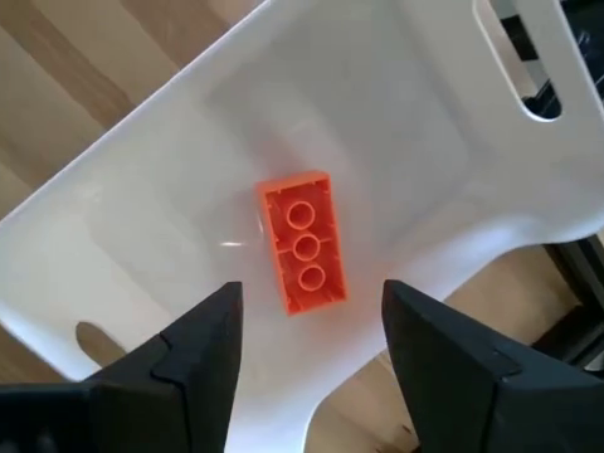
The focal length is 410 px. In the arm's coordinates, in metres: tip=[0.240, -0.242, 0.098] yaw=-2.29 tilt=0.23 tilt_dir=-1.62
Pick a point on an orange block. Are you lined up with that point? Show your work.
Orange block: at (297, 205)
Spot straight below the gripper: (269, 228)
Error right in the picture ≈ 0.013 m
Error up in the picture ≈ 0.010 m
Picture right, in the arm's axes = (cos(yaw), sin(yaw)) = (cos(-2.29), sin(-2.29)) = (-0.659, -0.752)
Picture up, in the arm's axes = (-sin(yaw), cos(yaw)) = (0.752, -0.659)
Move = error right · picture right + error up · picture up = 0.013 · (-0.659, -0.752) + 0.010 · (0.752, -0.659) = (-0.001, -0.016) m
Goal = tip + move = (0.240, -0.242) + (-0.001, -0.016) = (0.239, -0.258) m
Distance to move = √((-0.001)² + (-0.016)²) = 0.016 m
Lined up (within 0.02 m)? 0.016 < 0.02, so yes
